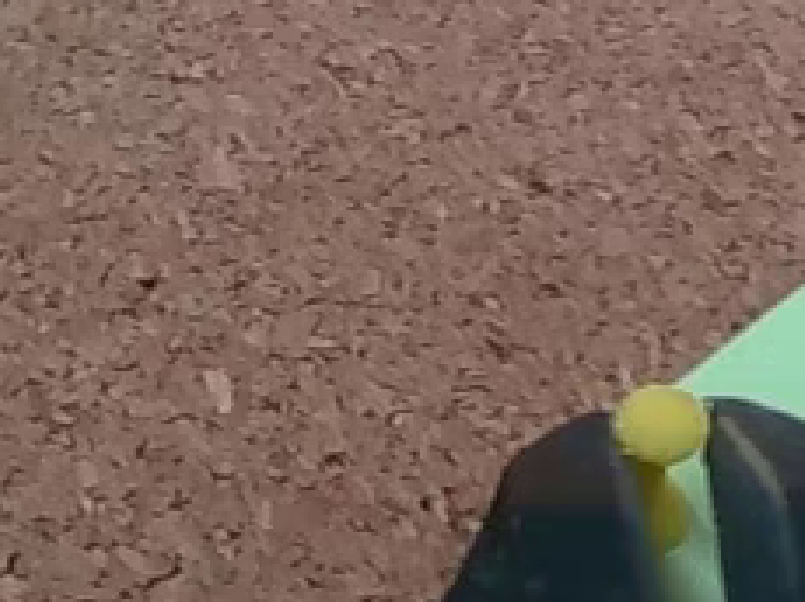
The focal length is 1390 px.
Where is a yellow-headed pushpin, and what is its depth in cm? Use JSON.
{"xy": [659, 421], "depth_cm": 9.8}
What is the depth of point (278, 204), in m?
0.13
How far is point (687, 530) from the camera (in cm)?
9.8
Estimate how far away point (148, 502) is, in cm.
11.0
